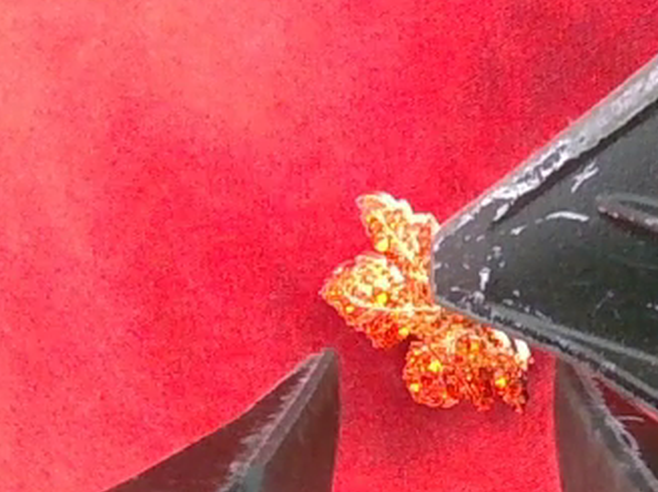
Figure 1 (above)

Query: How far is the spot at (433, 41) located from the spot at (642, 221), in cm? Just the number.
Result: 7.8
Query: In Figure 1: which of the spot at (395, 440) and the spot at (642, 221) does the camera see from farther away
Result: spot at (395, 440)
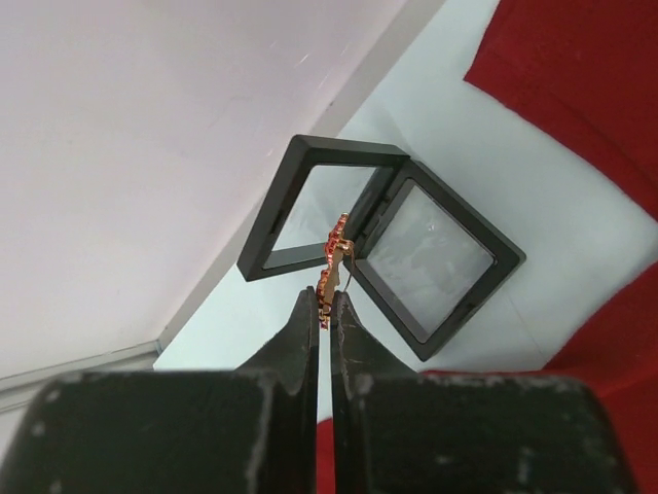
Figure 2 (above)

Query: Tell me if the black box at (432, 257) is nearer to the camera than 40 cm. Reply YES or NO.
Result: YES
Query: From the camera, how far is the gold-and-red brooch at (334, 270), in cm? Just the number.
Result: 15.1
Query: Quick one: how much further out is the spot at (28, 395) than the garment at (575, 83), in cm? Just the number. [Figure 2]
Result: 26.3
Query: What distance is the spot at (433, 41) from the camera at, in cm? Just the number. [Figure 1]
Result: 15.9
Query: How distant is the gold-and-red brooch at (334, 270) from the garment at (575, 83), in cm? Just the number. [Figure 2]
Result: 10.7
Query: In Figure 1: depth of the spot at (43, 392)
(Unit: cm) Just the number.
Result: 17.1
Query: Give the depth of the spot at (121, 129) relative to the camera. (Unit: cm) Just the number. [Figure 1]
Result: 16.9
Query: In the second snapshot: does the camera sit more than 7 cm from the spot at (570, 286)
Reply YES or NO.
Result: YES
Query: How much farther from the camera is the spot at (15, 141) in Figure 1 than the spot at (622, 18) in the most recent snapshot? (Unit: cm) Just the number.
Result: 4.6
